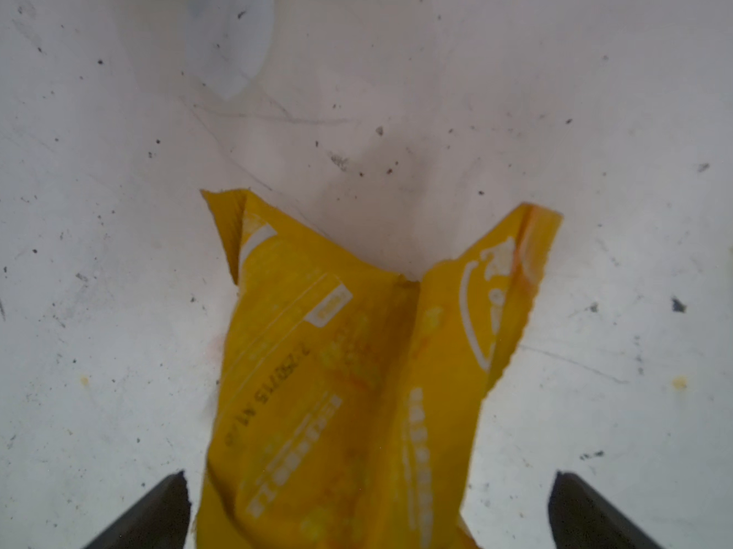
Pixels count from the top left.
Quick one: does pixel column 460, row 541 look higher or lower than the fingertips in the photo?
Lower.
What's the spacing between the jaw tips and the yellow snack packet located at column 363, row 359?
About 3.3cm.
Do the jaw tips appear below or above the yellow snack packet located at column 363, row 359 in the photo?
Below.
